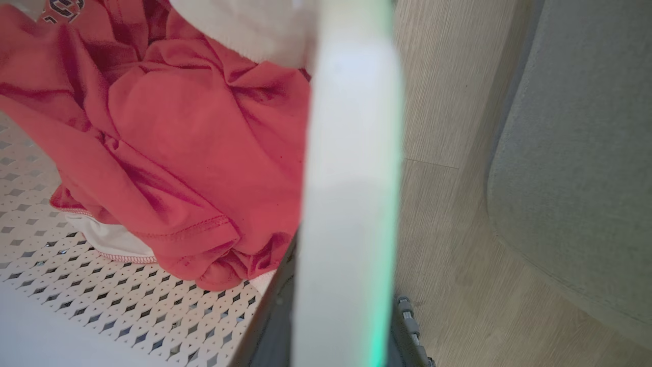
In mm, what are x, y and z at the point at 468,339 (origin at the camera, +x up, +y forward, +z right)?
(-281, 437, 256)

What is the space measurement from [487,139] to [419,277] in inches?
9.62

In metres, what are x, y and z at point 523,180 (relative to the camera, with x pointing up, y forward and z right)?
(0.002, 0.222, 0.179)

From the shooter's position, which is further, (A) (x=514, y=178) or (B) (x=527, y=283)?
(B) (x=527, y=283)

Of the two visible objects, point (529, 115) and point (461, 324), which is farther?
point (461, 324)

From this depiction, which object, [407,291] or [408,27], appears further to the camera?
[407,291]

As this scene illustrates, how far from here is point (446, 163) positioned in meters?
0.39

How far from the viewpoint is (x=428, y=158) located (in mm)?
389

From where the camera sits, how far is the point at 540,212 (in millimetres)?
199

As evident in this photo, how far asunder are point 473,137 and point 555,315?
1.128 ft

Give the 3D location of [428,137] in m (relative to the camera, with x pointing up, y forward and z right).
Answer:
(0.068, 0.385, 0.159)

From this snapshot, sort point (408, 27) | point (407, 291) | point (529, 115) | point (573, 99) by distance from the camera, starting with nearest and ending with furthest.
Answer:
point (573, 99) → point (529, 115) → point (408, 27) → point (407, 291)

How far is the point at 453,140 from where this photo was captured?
0.38 metres

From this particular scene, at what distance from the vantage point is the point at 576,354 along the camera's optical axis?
42.3cm

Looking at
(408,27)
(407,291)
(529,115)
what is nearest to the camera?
(529,115)

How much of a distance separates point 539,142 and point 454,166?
173 millimetres

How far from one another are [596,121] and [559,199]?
60 millimetres

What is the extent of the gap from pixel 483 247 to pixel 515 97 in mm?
249

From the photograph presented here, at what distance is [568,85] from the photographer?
0.654 ft

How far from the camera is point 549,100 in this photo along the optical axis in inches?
8.44

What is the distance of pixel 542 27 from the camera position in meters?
0.25

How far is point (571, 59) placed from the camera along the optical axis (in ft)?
0.66

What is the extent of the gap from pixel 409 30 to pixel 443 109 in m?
0.13
